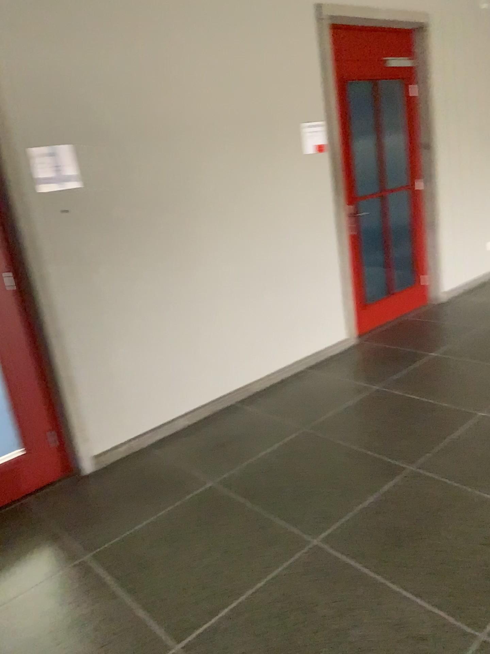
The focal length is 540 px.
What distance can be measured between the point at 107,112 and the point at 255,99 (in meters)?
1.08

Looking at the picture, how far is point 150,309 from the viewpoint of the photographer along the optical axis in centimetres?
317

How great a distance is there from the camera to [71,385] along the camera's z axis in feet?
9.51

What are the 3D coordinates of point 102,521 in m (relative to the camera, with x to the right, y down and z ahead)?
(-0.65, 0.93, 2.50)

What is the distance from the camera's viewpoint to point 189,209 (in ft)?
10.7

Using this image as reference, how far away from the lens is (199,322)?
3418 mm

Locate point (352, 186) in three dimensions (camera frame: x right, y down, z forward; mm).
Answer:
(846, -1040, 4238)

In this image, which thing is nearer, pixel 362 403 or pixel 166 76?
pixel 166 76

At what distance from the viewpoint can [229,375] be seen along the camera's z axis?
363cm

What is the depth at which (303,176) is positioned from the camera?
3.90m

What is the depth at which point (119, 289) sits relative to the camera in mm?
3025

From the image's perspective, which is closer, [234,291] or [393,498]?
[393,498]

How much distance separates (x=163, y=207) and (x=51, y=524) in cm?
177

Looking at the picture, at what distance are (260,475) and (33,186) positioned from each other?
1802 millimetres

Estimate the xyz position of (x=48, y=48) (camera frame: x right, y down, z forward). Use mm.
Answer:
(-941, -1306, 2615)

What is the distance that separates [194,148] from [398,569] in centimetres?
247

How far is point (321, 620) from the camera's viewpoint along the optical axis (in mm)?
1793

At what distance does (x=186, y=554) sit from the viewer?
220 cm

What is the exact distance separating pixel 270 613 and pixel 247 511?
594 mm

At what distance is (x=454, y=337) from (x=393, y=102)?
2.11m

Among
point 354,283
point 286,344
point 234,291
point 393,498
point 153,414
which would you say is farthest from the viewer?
point 354,283

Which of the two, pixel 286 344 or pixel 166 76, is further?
pixel 286 344

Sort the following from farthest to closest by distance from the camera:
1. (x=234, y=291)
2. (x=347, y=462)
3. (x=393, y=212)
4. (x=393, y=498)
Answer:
1. (x=393, y=212)
2. (x=234, y=291)
3. (x=347, y=462)
4. (x=393, y=498)
